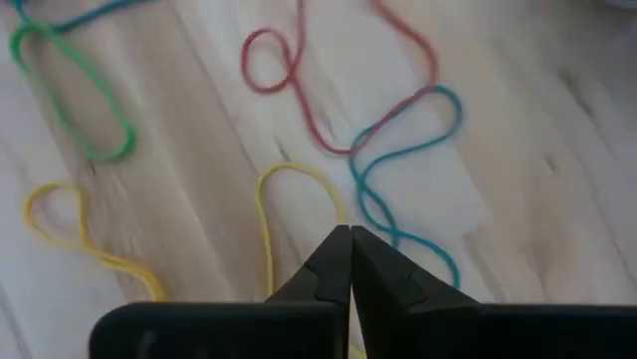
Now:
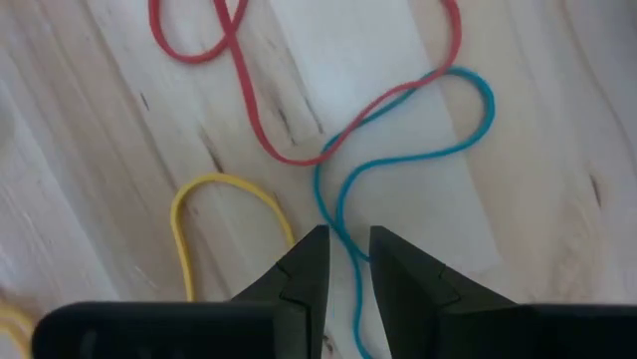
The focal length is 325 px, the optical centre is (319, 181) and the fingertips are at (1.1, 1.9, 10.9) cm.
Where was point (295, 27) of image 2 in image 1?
[332, 67]
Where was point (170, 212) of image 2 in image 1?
[255, 192]
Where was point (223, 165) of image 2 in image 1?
[289, 156]
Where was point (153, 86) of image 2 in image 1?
[241, 108]
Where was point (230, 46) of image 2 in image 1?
[291, 80]
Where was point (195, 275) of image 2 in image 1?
[273, 240]
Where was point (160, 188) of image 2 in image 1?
[246, 175]
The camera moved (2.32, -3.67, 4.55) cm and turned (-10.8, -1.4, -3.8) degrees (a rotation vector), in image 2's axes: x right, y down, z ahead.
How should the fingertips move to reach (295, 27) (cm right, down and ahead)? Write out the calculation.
Same point in image 1: (332, 67)
Lens distortion: small
Without the rotation = (332, 67) rotated by (10.8, 1.4, 3.8) degrees = (352, -6)
Parallax in x = 352 - 295 = 57 px
Pixels from centre = 352 - 319 = 33 px
Depth = (focal length * move right - pixels from centre * move ahead) / parallax = (325 * 2.32 - 33 * 4.55) / 57 = (754 - 150.15) / 57 = 603.85 / 57 = 10.6 cm
Right of the camera = (x - centre x) * depth / focal length = (295 - 319) * 10.6 / 325 = -0.8 cm
Down from the camera = (y - centre y) * depth / focal length = (27 - 181) * 10.6 / 325 = -5.0 cm
From the fingertips = (right, down, depth) - fingertips = (-0.8, -5.0, 10.6) - (1.1, 1.9, 10.9) = (-1.9, -6.9, -0.3) cm
Is that point where the fingertips would close? no
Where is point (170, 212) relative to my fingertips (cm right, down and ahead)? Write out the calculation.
Same point in image 1: (255, 192)
Lens distortion: small
Without the rotation = (255, 192) rotated by (10.8, 1.4, 3.8) degrees = (264, 126)
Parallax in x = 264 - 170 = 94 px
Pixels from centre = 264 - 319 = -55 px
Depth = (focal length * move right - pixels from centre * move ahead) / parallax = (325 * 2.32 - (-55) * 4.55) / 94 = (754 - (-250.25)) / 94 = 1004.25 / 94 = 10.7 cm
Right of the camera = (x - centre x) * depth / focal length = (170 - 319) * 10.7 / 325 = -4.9 cm
Down from the camera = (y - centre y) * depth / focal length = (212 - 181) * 10.7 / 325 = 1.0 cm
From the fingertips = (right, down, depth) - fingertips = (-4.9, 1.0, 10.7) - (1.1, 1.9, 10.9) = (-6.0, -0.9, -0.2) cm
Is that point where the fingertips would close? no
